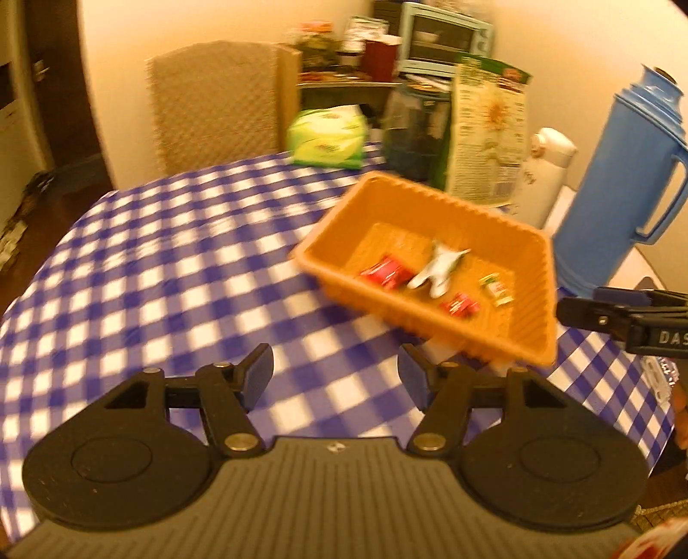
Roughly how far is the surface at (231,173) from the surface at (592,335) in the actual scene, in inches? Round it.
They're about 25 in apart.
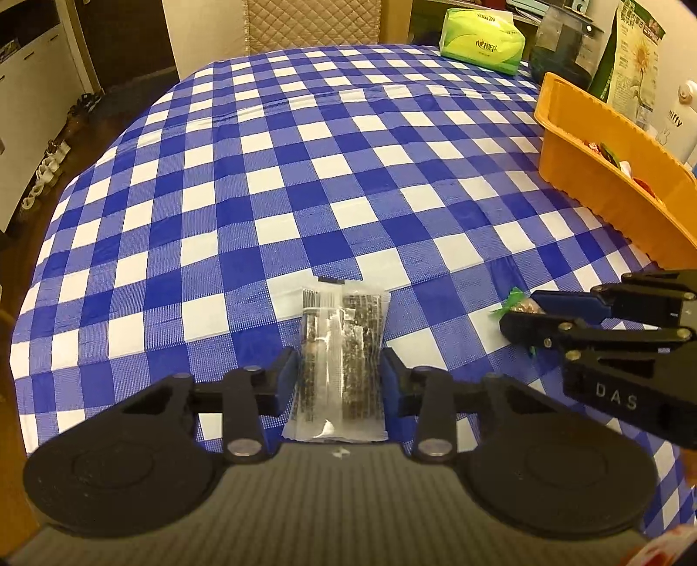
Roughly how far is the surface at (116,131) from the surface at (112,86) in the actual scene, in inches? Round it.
They're about 40 in apart.
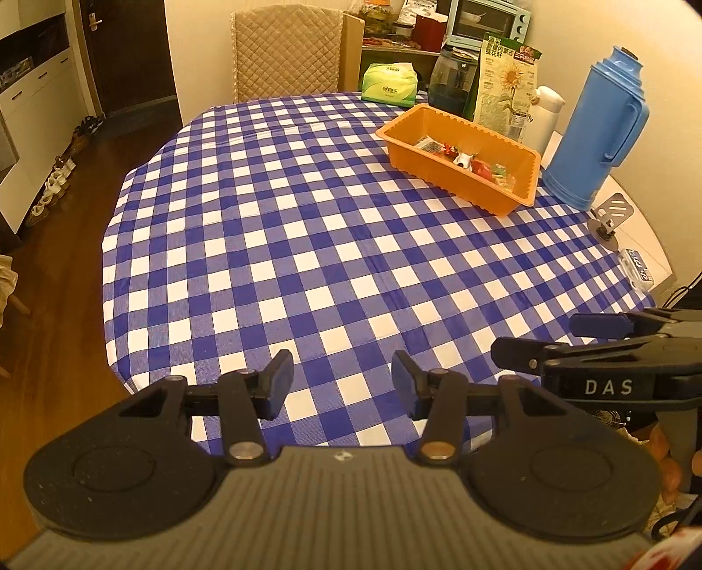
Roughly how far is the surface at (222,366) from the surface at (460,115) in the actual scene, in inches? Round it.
They're about 29 in apart.
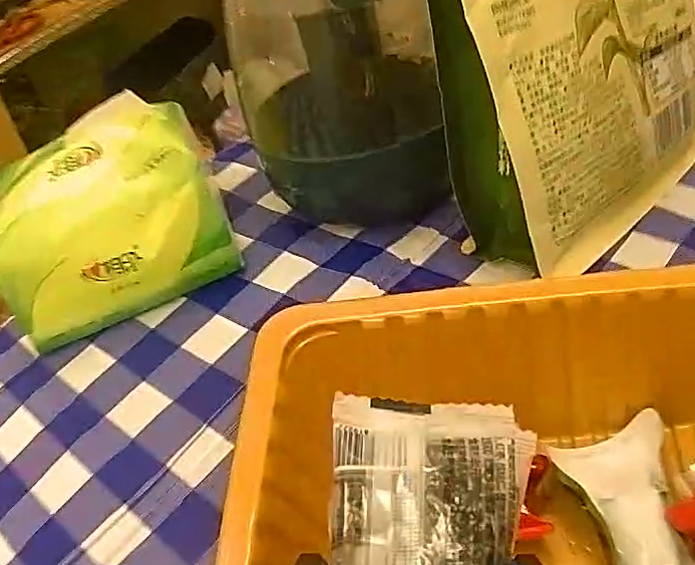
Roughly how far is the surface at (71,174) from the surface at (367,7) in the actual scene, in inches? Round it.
They're about 7 in apart.
